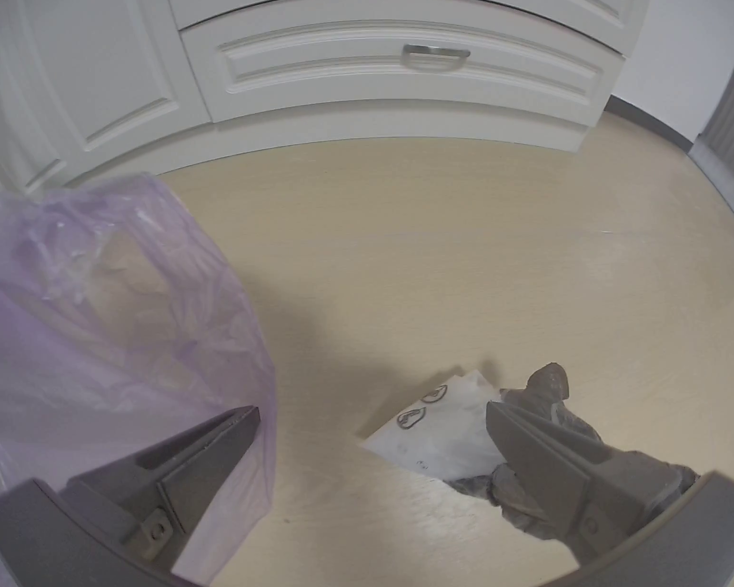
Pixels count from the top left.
**How far into the scene is the surface at (324,483), counting from the camera? Answer in inches. No need to be exact.**
7 in

**Based on this photo, what's the distance between the surface at (544,413) and the surface at (429,326)? Answer in inches. No need to be exact.**
6 in

**Please tell me the depth of the surface at (308,390) as seen from the camera. Answer in inches. No need to be exact.**
9 in

**How much distance lies between the surface at (549,125) and the surface at (412,341), point to point? Answer in inches. No need to be exact.**
21 in

**How much farther from the viewer is the surface at (431,308) than the surface at (544,413)? Answer in inches. No need to be exact.**
6 in

